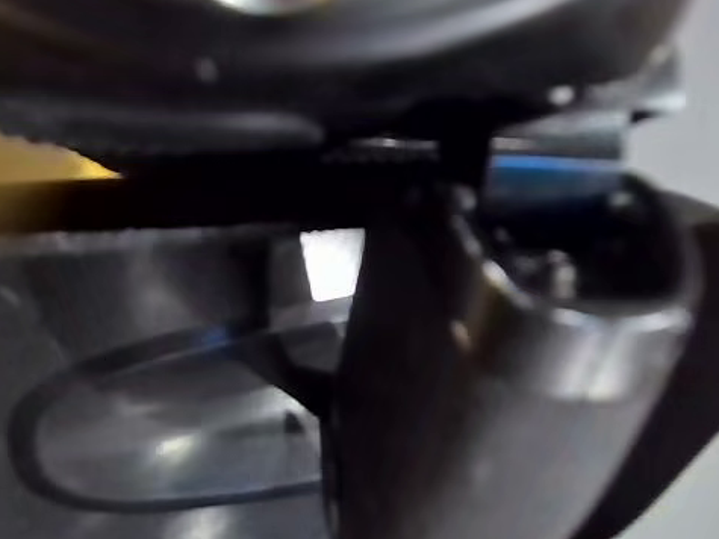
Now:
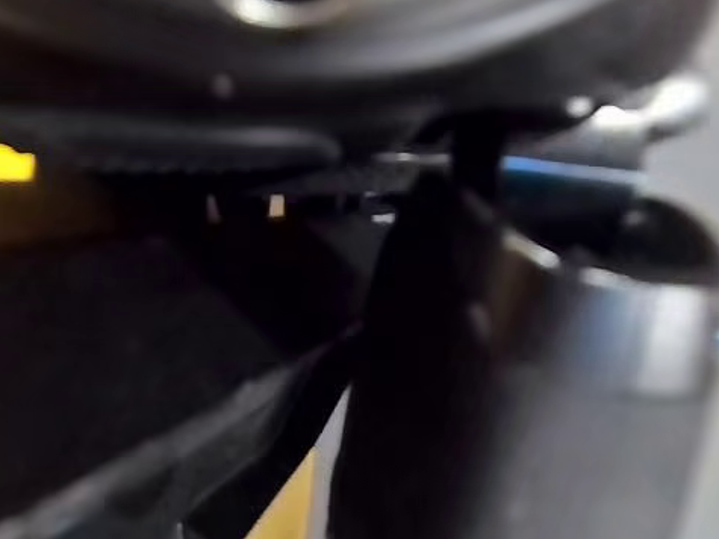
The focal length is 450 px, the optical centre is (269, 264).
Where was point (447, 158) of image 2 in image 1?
on the gripper
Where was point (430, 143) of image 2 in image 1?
on the gripper
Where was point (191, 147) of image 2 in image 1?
on the gripper
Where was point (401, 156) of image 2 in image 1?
on the gripper
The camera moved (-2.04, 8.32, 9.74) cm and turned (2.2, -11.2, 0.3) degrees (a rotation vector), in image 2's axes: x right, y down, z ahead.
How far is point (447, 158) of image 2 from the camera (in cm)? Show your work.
Match in image 1: it moves with the camera, so can't triangulate
Depth by eye ≈ 6.0 cm
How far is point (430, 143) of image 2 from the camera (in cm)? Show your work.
Match in image 1: it moves with the camera, so can't triangulate
Depth by eye ≈ 6.0 cm
